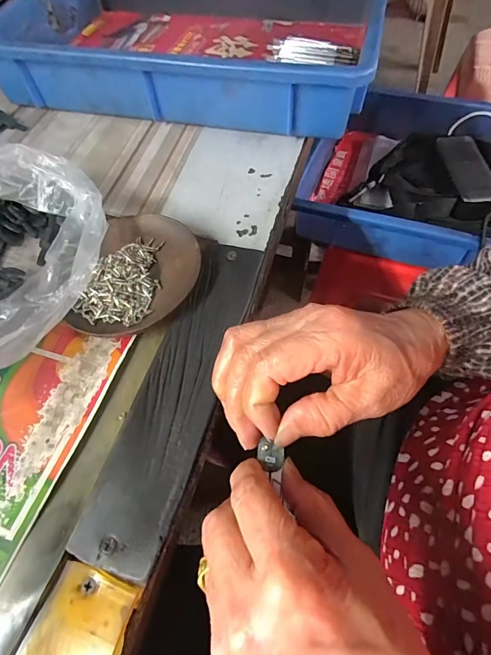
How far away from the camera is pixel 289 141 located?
401 mm

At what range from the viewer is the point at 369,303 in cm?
59.3

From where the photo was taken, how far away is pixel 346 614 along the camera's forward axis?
14.4cm

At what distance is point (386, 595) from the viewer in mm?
157

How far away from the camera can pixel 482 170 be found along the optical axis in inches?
20.86

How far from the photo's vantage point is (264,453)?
0.215 metres

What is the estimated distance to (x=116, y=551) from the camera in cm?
21.4

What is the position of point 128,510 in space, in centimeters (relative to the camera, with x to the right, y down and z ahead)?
(-6.6, 10.0, 22.4)

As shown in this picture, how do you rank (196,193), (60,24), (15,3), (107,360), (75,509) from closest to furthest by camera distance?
(75,509) < (107,360) < (196,193) < (15,3) < (60,24)

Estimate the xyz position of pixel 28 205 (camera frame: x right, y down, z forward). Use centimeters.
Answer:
(-19.0, -10.8, 33.1)

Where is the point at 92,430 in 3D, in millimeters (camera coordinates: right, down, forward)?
(-99, 65, 254)

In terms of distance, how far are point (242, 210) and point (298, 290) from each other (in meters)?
0.721

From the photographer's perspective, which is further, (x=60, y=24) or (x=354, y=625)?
(x=60, y=24)

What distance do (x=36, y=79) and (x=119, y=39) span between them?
198mm

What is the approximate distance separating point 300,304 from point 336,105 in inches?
29.69

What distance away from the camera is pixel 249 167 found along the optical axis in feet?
1.256

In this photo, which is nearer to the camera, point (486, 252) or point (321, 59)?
point (486, 252)

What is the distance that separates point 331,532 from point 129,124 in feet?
1.460

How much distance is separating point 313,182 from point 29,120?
15.70 inches

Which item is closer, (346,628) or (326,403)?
(346,628)

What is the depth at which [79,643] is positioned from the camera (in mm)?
203

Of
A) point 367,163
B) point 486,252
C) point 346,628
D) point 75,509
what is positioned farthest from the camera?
point 367,163

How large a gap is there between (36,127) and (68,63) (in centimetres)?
8.6
